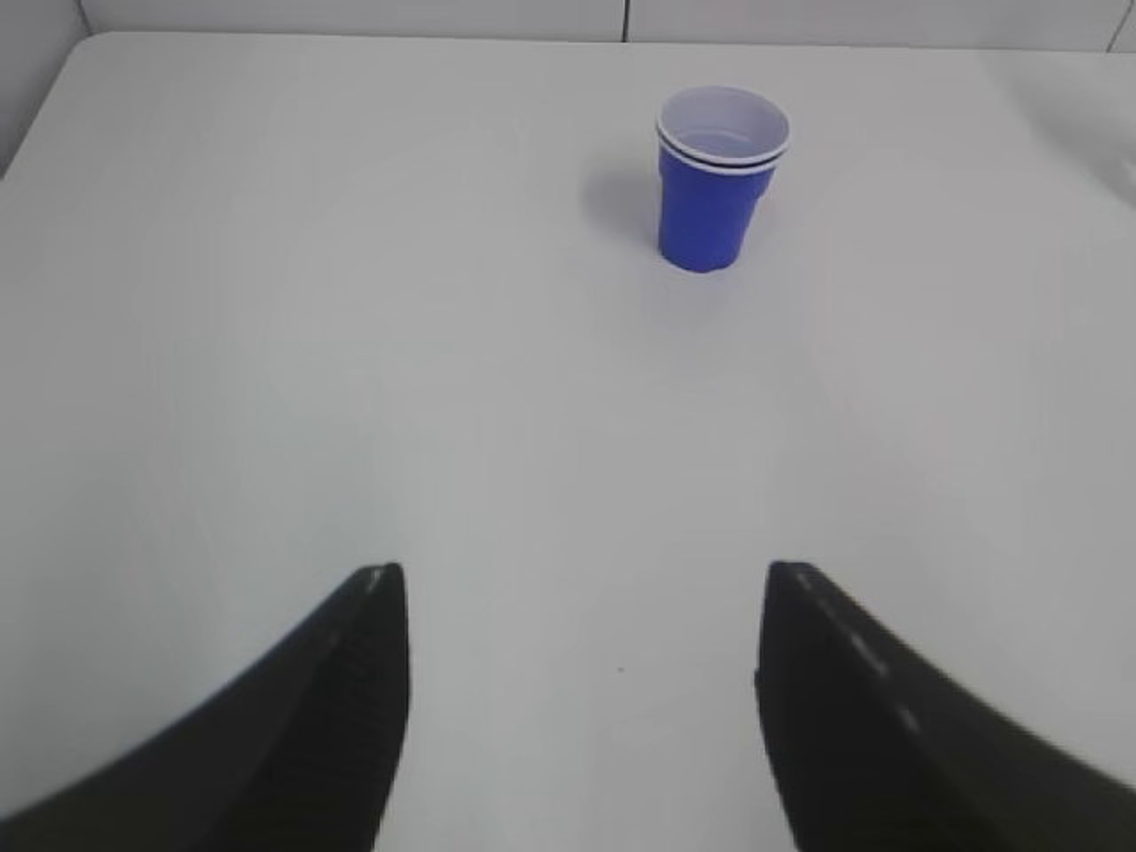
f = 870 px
[INFO] the blue paper cup located at (723, 137) width: 5.9 cm
[INFO] length of the blue paper cup located at (723, 137): 10.2 cm
